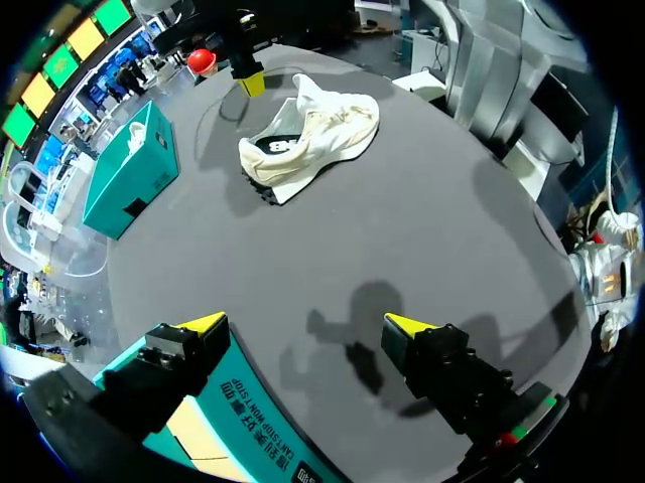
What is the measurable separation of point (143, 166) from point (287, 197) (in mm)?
368

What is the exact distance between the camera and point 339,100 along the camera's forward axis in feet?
0.953

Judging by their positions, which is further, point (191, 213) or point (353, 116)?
point (191, 213)

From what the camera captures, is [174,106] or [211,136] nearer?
[211,136]

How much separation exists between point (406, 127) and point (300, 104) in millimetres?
245

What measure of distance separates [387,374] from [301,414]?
13.6 centimetres

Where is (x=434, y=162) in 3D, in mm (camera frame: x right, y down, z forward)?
(219, -144, 329)

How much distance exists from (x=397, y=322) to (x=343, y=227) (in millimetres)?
235

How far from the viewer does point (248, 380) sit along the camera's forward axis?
0.235 meters

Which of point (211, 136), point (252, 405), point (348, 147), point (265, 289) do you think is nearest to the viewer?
point (252, 405)

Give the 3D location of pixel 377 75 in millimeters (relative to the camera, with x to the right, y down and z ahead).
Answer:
(176, -471, 454)

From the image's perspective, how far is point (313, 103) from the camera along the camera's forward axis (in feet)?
0.826

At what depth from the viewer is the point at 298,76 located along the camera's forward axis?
23.4cm

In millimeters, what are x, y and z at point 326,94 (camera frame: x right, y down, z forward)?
(15, -215, 259)

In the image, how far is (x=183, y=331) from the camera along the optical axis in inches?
2.58

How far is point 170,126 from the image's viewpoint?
556 mm

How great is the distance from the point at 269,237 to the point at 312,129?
0.591 feet

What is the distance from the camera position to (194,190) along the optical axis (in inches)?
16.13

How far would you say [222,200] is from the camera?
381 millimetres

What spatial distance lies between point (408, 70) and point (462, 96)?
1.684 m

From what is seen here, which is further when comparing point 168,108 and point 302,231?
point 168,108

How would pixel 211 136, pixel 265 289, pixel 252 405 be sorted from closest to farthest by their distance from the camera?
pixel 252 405, pixel 265 289, pixel 211 136

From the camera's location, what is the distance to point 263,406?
0.709ft
